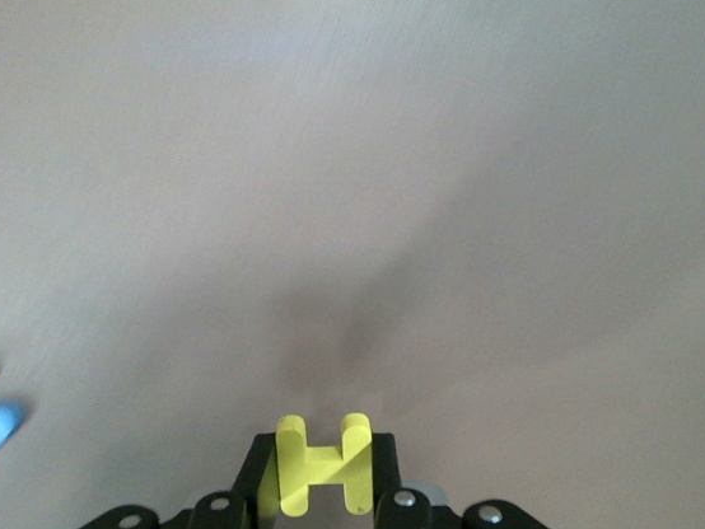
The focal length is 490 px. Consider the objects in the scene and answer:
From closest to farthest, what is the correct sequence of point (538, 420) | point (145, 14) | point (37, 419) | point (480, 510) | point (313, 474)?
point (480, 510)
point (313, 474)
point (145, 14)
point (37, 419)
point (538, 420)

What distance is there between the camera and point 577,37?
17.9cm

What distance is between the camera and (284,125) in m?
0.174

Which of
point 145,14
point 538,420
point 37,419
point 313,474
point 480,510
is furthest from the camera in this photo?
point 538,420

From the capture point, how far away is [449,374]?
198mm

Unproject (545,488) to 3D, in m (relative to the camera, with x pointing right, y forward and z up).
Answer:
(0.085, 0.212, -0.099)

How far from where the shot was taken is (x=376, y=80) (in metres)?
0.175

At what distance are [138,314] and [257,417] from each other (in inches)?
2.37

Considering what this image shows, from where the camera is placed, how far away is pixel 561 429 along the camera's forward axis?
20.8 centimetres

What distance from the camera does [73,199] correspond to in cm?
17.1

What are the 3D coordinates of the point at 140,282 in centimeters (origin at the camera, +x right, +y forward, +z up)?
(-7.7, 17.9, -0.7)

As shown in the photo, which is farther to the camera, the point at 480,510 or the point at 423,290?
the point at 423,290

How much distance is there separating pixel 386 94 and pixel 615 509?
20.7cm

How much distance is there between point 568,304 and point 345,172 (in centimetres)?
10.4

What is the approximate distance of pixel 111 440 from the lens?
0.188m

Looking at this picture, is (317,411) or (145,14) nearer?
(145,14)

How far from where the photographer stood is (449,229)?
0.614 ft

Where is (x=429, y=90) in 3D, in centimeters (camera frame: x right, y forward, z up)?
(2.8, 17.7, 6.2)

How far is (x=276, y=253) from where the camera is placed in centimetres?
18.2

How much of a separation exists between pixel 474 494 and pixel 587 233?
0.393 feet

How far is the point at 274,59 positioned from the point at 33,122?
3.27 inches

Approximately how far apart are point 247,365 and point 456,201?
3.98 inches
